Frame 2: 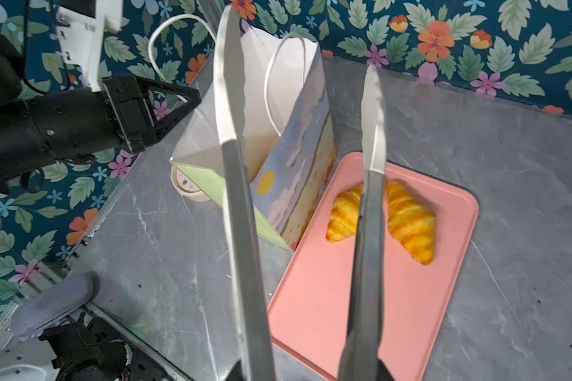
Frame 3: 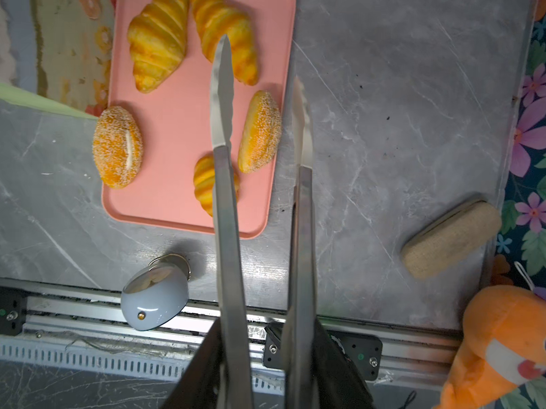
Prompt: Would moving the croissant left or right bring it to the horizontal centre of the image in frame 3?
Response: right

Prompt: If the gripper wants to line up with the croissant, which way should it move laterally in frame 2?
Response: right

